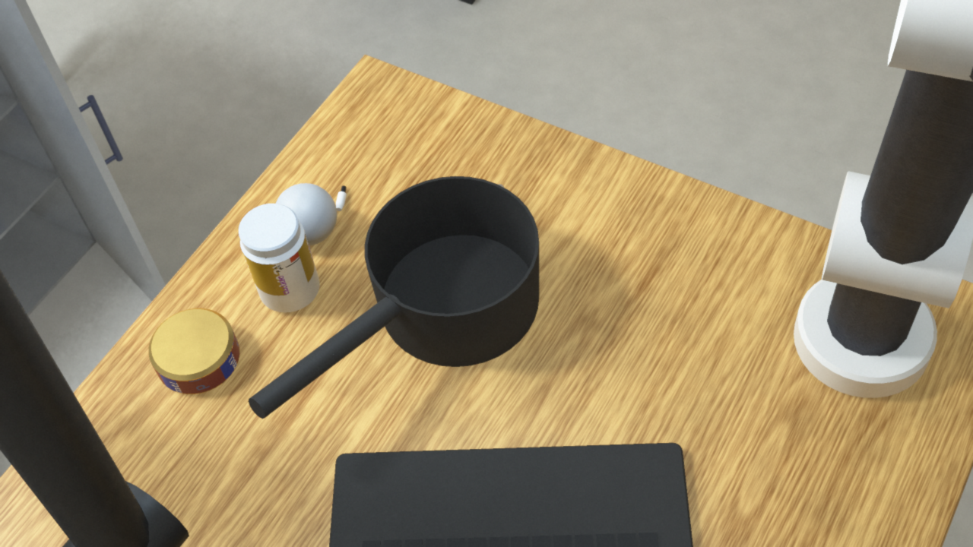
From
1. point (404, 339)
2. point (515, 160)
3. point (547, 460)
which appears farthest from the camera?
point (515, 160)

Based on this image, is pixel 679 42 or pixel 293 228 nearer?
pixel 293 228

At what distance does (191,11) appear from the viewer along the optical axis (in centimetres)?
276.7

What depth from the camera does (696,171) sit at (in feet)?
7.86

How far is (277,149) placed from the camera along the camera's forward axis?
2.50 m

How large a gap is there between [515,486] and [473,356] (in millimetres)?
144

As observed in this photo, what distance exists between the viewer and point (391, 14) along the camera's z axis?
2.72 m

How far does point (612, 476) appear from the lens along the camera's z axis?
1099 mm

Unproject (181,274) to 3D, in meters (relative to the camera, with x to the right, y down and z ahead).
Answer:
(-0.326, 0.001, 1.281)

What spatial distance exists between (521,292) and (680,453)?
21.1cm

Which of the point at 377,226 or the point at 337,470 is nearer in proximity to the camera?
the point at 337,470

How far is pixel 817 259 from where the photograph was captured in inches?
48.80

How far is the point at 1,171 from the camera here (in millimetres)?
2233

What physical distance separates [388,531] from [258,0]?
1.95 m

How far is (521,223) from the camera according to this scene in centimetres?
121.1

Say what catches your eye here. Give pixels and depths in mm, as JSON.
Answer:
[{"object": "ball", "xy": [312, 210], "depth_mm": 1244}, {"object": "jar", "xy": [279, 257], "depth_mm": 1167}]

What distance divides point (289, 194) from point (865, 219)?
1.910 ft

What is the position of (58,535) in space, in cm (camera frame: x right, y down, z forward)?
(-39.6, 24.4, 111.3)
